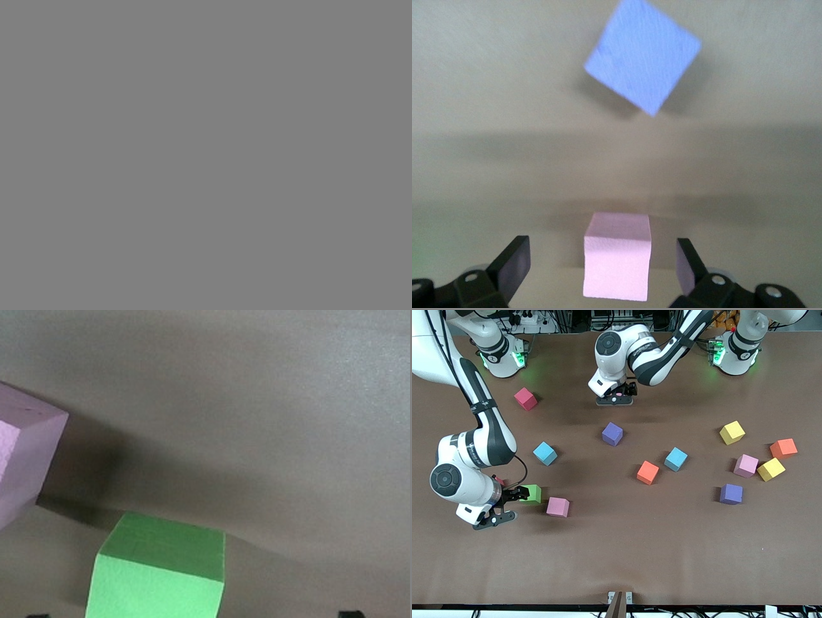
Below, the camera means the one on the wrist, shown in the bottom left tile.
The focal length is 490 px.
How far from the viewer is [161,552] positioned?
0.799 ft

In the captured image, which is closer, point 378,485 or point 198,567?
point 198,567

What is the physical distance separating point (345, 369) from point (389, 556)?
0.358ft

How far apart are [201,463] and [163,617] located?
8.5 cm

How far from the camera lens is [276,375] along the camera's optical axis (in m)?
0.258

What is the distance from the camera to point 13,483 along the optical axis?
0.236 meters

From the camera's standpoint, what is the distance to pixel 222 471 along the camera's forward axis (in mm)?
272

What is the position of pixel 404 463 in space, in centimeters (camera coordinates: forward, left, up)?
(26.1, -10.9, 0.0)

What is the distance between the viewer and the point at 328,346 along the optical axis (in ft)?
0.824

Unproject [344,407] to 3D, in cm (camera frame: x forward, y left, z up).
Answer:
(25.7, -7.5, 3.1)

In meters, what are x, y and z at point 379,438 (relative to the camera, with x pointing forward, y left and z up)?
(0.259, -0.095, 0.014)

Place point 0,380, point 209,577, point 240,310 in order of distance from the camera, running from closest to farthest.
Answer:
1. point 209,577
2. point 240,310
3. point 0,380

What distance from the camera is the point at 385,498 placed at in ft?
0.873

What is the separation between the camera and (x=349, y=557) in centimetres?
27.6

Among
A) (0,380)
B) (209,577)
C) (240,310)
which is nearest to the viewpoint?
(209,577)

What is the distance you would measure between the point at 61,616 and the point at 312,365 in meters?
0.210

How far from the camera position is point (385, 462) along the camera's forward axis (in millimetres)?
262

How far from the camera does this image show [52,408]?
0.269 m

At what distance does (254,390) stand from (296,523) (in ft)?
0.258

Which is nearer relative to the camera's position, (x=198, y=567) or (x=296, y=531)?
(x=198, y=567)
